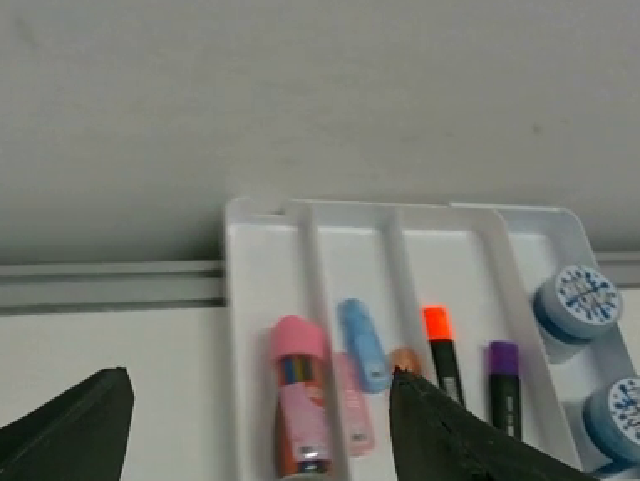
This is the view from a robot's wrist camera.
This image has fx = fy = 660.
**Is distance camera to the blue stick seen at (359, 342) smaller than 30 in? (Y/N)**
Y

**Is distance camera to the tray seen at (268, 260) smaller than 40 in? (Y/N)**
Y

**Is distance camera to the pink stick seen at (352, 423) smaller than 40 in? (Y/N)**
Y

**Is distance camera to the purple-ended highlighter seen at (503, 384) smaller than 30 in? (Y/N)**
Y

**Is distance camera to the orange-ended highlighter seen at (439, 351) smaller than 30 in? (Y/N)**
Y

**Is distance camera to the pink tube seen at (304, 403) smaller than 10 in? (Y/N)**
N

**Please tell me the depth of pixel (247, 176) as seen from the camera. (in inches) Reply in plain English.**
Pixel (247, 176) sits about 21 in away.

